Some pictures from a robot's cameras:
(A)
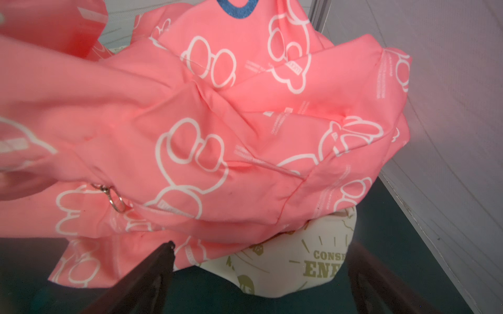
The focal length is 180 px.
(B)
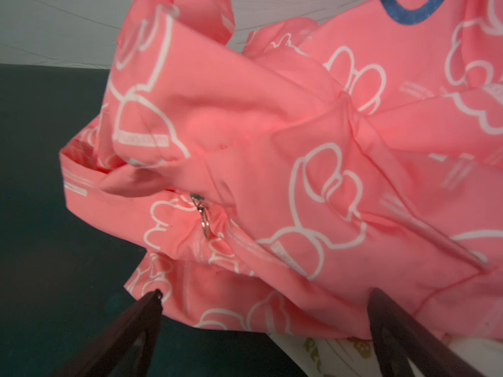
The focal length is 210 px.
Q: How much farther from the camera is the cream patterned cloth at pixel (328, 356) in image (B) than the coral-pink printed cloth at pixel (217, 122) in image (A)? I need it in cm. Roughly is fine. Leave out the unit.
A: 2
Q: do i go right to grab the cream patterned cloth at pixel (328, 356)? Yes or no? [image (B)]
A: yes
